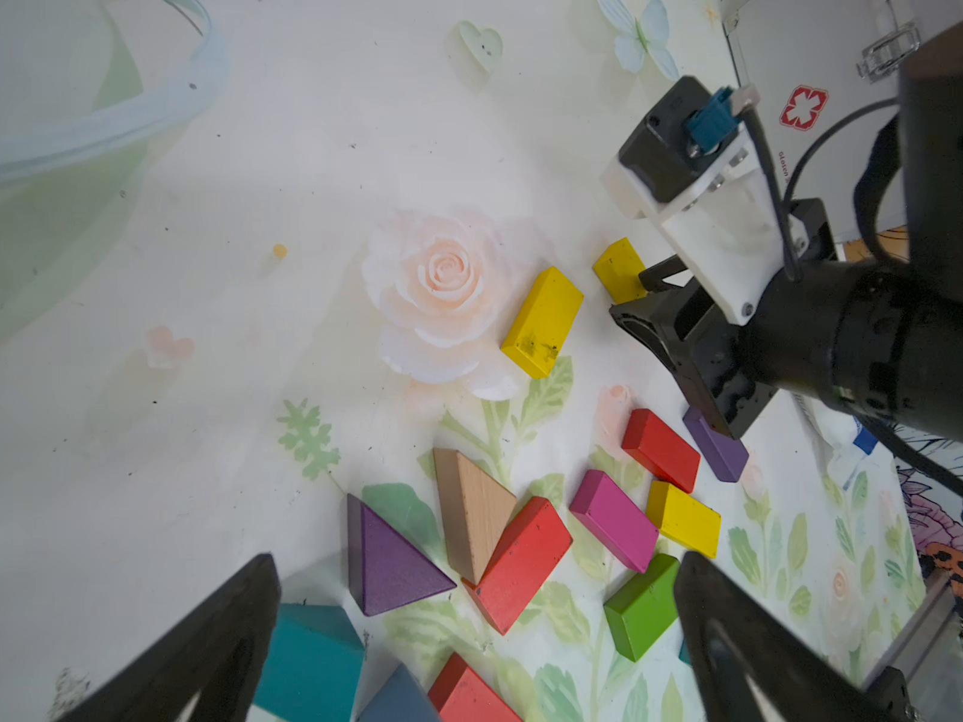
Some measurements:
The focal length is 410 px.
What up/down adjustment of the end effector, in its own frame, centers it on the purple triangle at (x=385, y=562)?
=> down 6.0 cm
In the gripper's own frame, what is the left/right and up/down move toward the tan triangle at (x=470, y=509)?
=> left 0.6 cm and down 5.9 cm
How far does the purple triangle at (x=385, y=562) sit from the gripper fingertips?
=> around 8.7 cm
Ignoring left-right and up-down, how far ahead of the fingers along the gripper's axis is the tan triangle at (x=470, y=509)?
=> around 7.5 cm
